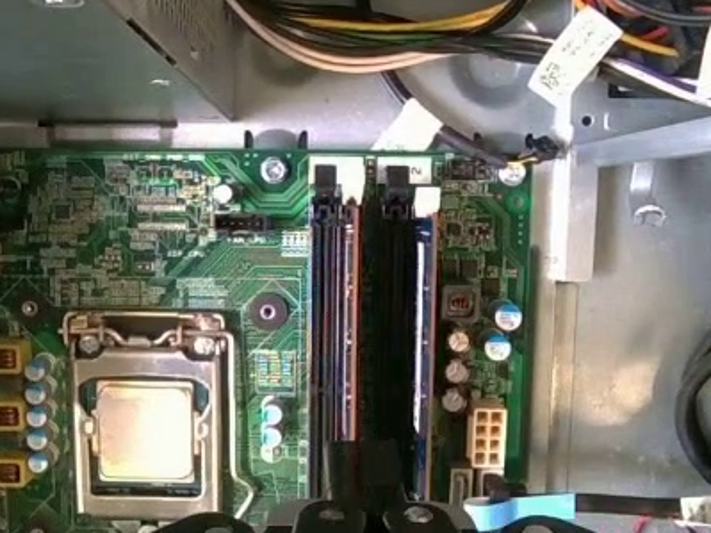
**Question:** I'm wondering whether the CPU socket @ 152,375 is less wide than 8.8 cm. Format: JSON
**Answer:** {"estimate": true}

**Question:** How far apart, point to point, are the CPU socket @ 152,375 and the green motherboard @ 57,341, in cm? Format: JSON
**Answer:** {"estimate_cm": 3.2}

